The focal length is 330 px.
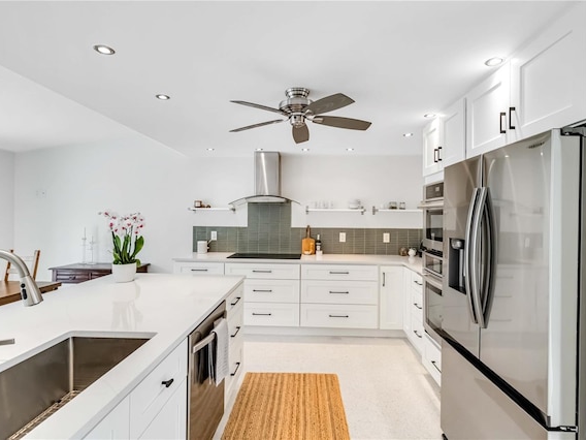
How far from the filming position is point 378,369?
3068 millimetres

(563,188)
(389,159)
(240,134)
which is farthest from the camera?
(389,159)

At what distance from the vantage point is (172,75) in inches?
79.7

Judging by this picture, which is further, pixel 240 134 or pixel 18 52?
pixel 240 134

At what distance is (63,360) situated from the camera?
137 cm

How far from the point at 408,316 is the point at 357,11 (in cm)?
314

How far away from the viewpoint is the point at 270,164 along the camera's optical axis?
14.4 ft

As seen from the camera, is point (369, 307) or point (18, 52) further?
point (369, 307)

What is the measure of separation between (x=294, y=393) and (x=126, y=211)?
3678mm

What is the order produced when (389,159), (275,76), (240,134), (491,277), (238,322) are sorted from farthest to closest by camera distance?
(389,159)
(240,134)
(238,322)
(275,76)
(491,277)

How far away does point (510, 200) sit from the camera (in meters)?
1.41

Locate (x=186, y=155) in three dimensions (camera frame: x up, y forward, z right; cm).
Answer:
(90, 461, -149)

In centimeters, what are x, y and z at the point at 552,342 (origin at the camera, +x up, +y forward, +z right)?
(-46, 120, 97)

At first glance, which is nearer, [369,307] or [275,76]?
[275,76]

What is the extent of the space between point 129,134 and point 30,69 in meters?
2.94

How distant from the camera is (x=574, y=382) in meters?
1.20

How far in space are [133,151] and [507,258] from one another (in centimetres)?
491

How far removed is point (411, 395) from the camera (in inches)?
103

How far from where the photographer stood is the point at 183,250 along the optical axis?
4792 mm

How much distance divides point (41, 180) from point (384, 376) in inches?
216

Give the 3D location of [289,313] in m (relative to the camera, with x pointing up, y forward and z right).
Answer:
(-1.12, 3.94, -0.04)

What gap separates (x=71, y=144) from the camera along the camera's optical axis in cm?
496

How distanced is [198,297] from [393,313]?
8.65 ft
